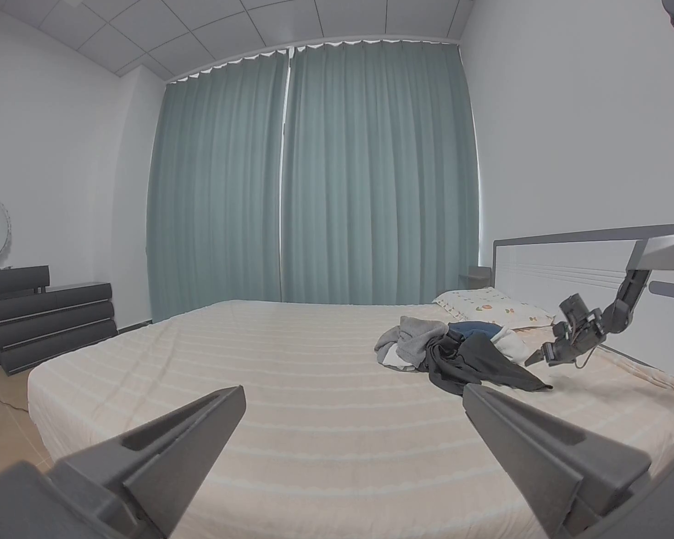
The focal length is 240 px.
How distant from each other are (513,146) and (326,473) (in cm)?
179.5

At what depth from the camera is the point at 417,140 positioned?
1.799 m

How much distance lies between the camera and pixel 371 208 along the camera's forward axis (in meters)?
1.890

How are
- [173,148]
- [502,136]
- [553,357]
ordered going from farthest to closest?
[173,148]
[502,136]
[553,357]

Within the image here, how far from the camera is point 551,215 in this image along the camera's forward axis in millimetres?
882

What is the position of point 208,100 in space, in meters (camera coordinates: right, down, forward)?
(-1.384, -1.786, 2.042)

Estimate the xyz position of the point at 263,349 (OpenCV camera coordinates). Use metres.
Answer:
(-0.273, 0.291, 0.830)

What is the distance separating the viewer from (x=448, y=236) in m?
1.835

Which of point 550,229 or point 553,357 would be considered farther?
point 550,229

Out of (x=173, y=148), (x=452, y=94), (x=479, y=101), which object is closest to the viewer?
(x=479, y=101)

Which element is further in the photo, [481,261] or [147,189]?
[147,189]

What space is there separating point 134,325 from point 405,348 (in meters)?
2.789

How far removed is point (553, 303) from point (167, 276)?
3.113 meters

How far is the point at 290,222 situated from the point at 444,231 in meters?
1.294

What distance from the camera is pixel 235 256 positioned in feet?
6.843

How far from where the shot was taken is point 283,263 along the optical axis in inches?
79.73

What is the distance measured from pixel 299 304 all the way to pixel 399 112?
1804mm

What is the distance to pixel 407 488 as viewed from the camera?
0.267 metres

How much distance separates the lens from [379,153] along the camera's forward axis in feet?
6.067

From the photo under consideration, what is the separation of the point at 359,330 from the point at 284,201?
1.373 meters

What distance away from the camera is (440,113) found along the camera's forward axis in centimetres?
174.9

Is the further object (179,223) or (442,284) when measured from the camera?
(179,223)

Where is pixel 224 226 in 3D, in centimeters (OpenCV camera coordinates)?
(-104.8, -40.1, 208.5)
